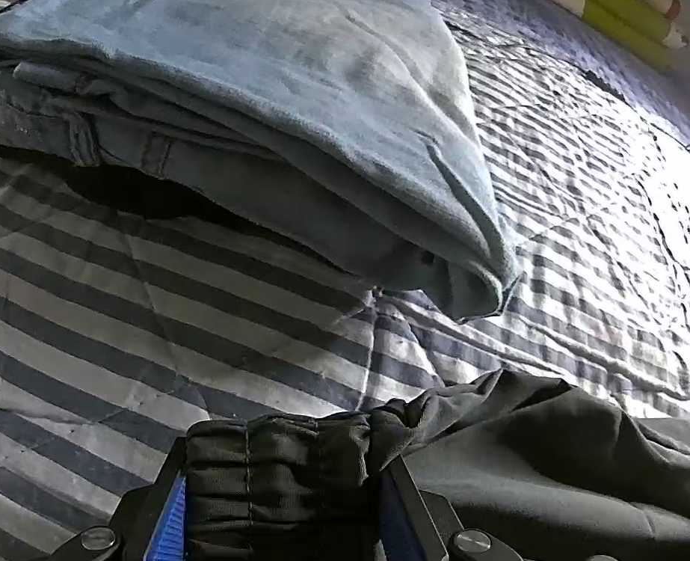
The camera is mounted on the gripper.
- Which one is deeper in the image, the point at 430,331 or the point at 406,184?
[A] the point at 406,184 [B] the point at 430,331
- B
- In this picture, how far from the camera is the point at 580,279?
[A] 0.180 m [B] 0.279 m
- B
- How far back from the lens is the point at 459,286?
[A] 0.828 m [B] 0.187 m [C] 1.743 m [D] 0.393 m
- B
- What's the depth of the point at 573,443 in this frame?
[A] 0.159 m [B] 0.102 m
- A
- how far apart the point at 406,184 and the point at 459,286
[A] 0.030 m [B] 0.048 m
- B
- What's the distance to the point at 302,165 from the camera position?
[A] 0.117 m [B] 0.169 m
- B
